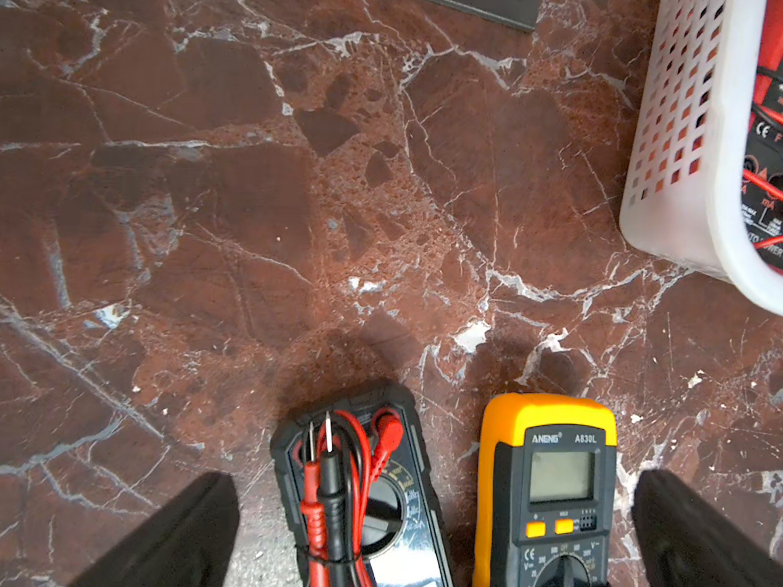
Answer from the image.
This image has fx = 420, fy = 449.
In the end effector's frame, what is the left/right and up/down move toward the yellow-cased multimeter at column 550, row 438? Right by 56 mm, then down by 76 mm.
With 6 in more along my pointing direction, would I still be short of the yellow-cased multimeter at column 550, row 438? Nope.
